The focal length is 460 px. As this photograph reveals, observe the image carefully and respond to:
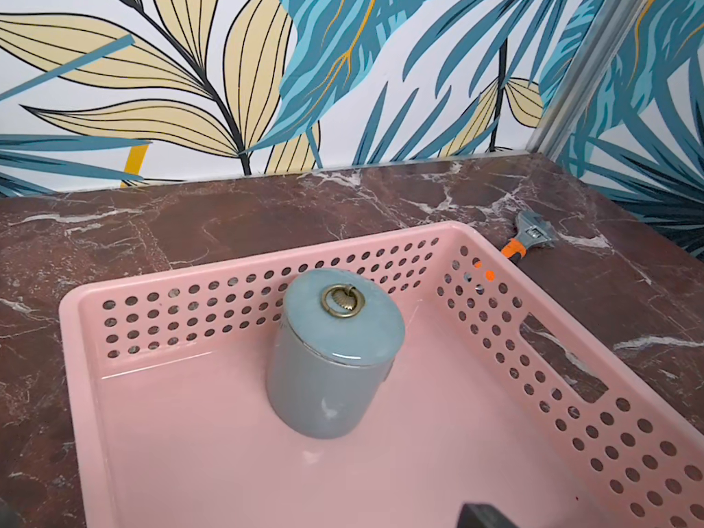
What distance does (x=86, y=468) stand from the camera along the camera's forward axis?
7.48 inches

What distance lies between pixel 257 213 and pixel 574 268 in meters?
0.366

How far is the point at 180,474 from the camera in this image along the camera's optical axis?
280mm

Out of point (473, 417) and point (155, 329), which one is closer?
point (155, 329)

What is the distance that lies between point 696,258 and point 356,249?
58.6 cm

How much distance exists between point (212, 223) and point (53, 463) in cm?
27.5

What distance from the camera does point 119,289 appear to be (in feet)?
0.898

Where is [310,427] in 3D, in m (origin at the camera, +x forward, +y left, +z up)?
(0.324, 0.031, -0.107)

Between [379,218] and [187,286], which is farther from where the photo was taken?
[379,218]

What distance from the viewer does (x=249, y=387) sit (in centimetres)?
34.3

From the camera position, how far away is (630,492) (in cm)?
35.6

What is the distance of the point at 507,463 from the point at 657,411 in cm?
9.5

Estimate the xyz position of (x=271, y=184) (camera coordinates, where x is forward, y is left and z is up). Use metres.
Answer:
(0.567, 0.103, 0.093)

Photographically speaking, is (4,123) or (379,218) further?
(379,218)

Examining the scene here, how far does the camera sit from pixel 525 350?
1.321ft

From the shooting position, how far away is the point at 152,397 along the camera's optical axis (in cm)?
30.8

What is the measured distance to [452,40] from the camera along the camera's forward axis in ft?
2.190
